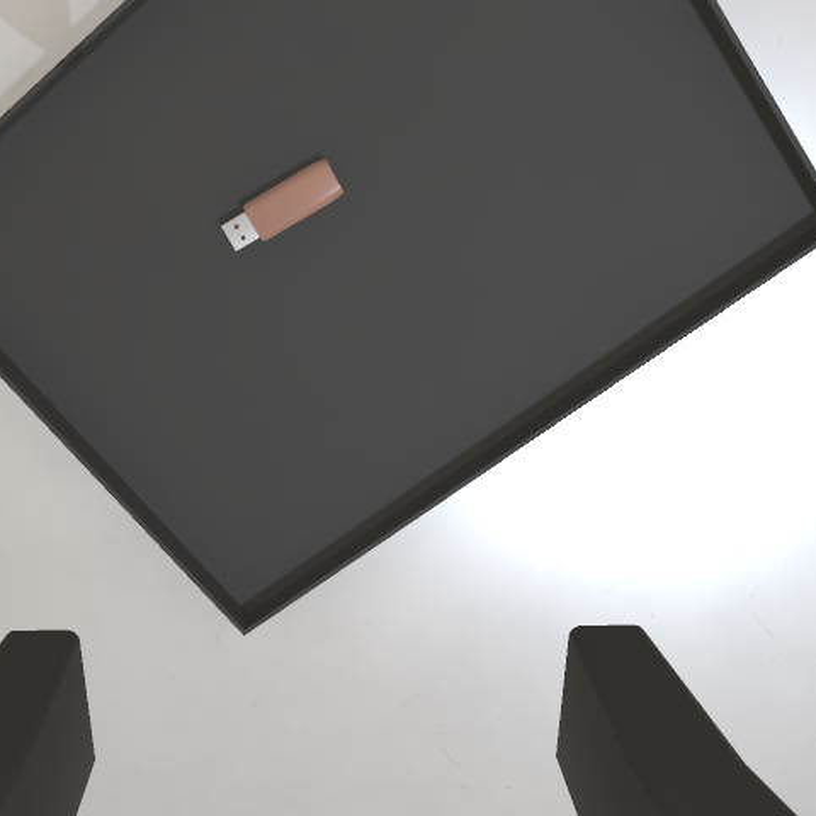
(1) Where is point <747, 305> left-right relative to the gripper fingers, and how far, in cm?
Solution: right 18.5
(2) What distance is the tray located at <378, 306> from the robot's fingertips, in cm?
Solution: 28.2
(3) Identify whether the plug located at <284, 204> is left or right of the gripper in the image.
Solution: left
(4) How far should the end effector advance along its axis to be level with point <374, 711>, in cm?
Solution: 27.9
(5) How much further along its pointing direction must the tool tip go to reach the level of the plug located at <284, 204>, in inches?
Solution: 10.7
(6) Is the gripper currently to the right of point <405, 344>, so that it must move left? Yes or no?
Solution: no
